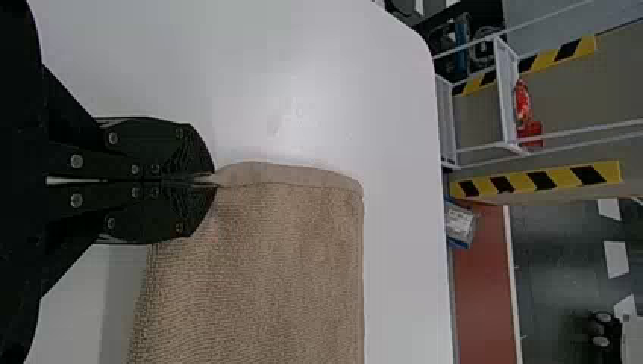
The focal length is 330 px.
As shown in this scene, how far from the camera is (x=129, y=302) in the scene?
166 mm

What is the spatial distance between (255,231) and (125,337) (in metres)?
0.09

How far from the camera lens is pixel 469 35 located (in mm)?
2063

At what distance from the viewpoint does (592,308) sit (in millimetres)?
3956

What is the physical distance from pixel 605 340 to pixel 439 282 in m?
4.68

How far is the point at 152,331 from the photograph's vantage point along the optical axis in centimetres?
16.5

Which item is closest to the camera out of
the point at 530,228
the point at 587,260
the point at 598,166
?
the point at 598,166

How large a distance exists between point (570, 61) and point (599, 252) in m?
4.38

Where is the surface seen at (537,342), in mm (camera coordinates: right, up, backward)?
(1775, -1329, -2671)

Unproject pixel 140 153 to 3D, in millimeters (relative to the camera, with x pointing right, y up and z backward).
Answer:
(-79, 12, -142)

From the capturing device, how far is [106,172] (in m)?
0.12

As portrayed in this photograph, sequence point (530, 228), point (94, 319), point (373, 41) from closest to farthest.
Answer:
1. point (94, 319)
2. point (373, 41)
3. point (530, 228)

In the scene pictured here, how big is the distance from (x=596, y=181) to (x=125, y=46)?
190.7 centimetres

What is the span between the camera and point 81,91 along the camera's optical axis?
0.17 m

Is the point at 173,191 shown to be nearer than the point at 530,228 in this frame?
Yes

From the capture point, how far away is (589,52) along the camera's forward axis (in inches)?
61.51

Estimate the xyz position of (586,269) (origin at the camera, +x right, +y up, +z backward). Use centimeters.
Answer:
(328.0, -110.1, -403.0)

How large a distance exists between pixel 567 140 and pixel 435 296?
64.40 inches

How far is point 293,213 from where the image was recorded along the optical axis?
23.1 cm

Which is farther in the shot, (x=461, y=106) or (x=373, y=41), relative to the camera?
(x=461, y=106)

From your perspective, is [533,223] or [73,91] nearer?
[73,91]

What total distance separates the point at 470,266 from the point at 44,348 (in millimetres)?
2271

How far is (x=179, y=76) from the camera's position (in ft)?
0.66
